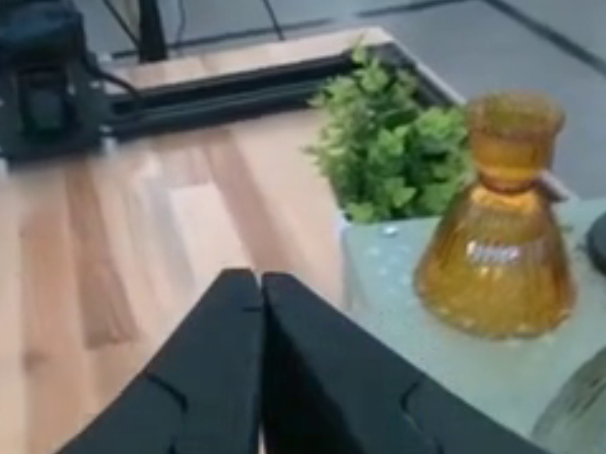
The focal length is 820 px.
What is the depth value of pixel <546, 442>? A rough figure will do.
31 cm
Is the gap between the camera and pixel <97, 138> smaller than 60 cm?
no
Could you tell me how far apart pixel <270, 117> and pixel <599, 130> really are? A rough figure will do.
192 cm
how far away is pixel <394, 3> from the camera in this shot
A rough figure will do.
337 cm
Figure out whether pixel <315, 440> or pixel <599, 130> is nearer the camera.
pixel <315, 440>
